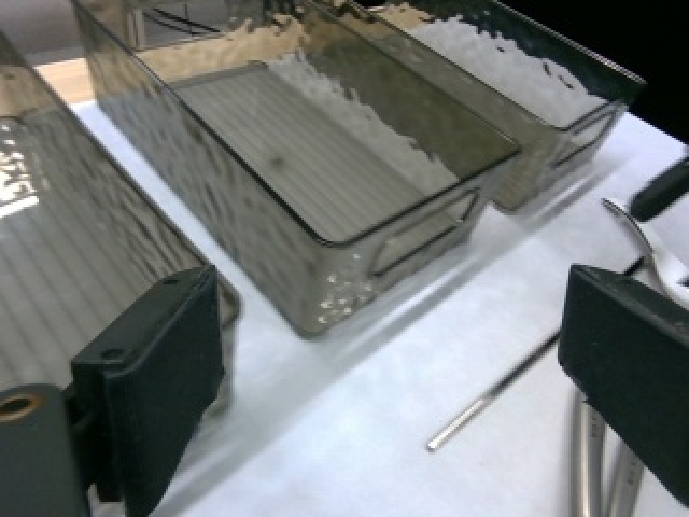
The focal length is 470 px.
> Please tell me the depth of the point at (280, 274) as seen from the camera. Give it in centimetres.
23.1 cm
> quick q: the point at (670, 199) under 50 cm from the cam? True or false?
true
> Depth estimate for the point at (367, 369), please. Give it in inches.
9.5 in
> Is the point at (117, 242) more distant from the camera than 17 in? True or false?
false
